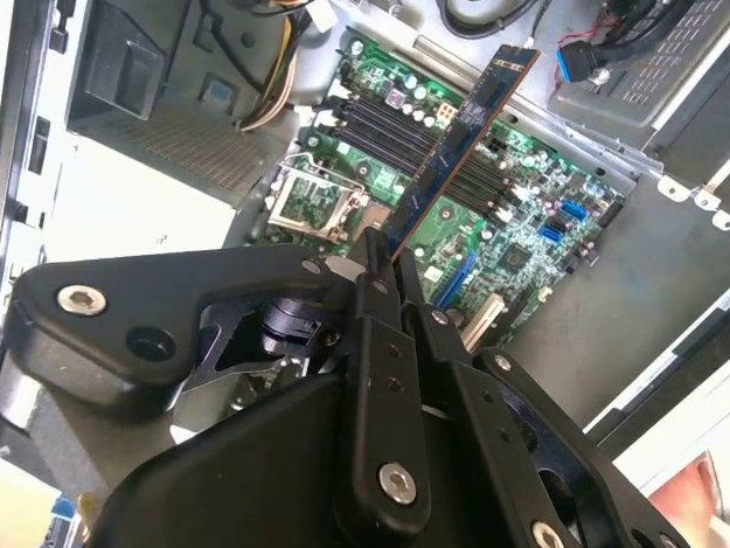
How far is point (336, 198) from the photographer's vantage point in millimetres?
367

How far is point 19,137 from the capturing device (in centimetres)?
19.7

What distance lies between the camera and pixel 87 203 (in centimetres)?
22.3

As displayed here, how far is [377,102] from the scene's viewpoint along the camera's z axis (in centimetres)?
32.9

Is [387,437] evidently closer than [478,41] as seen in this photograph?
Yes

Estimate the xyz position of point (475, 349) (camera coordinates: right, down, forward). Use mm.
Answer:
(103, 71, 430)

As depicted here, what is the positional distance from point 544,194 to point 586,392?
151 mm

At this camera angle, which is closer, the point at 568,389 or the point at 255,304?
the point at 255,304

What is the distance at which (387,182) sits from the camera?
361mm

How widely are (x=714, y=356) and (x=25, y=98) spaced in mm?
346

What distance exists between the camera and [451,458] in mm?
80

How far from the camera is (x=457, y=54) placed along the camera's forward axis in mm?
330

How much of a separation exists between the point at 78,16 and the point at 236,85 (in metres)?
0.166

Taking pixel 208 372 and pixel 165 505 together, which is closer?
pixel 165 505

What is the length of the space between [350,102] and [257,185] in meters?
0.103

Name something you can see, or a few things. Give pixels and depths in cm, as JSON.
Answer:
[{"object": "green motherboard", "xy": [507, 238], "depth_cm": 38.0}, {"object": "ram", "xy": [463, 133], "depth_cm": 14.3}]

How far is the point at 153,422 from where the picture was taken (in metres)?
0.069

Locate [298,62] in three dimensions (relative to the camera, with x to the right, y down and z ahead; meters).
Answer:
(-0.048, -0.152, 0.331)
